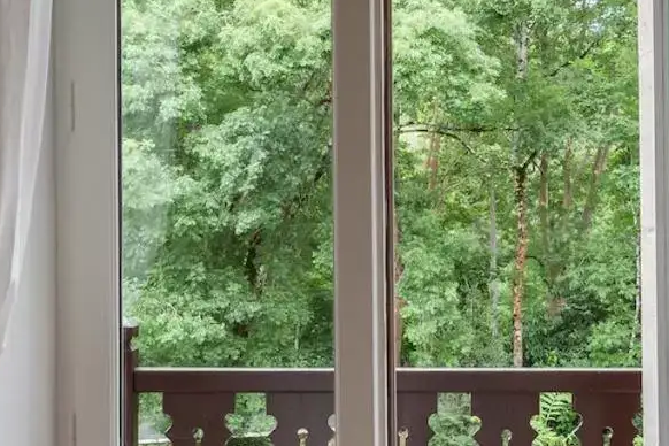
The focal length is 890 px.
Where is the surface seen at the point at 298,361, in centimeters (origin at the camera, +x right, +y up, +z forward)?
(-7, -31, 199)

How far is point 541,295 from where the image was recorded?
4.94 meters

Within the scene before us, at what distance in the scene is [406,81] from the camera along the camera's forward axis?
4885 millimetres

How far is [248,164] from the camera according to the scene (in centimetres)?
200

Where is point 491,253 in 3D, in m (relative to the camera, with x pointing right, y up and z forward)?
(0.89, -0.17, 4.92)

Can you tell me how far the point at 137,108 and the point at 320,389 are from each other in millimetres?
736

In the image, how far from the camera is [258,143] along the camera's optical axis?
200 centimetres

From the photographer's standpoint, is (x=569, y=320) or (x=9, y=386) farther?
(x=569, y=320)

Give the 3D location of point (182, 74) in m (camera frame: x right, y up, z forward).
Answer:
(-0.33, 0.33, 2.02)

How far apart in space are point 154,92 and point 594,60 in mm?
3483

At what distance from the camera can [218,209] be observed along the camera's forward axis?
6.61 ft

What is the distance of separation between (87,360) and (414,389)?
1.36 meters

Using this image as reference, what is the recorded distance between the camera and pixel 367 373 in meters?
1.94

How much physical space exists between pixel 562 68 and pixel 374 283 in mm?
3368

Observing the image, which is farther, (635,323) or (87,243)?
(635,323)

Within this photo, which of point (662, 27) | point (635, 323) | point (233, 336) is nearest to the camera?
point (662, 27)

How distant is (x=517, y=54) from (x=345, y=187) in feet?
10.8

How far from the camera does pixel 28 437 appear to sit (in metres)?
1.93

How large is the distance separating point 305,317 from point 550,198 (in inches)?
127

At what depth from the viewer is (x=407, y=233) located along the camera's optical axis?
4.93 m

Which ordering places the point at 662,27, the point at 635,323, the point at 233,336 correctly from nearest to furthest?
the point at 662,27
the point at 233,336
the point at 635,323

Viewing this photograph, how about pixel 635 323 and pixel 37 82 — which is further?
pixel 635 323

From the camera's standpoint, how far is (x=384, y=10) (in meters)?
1.99
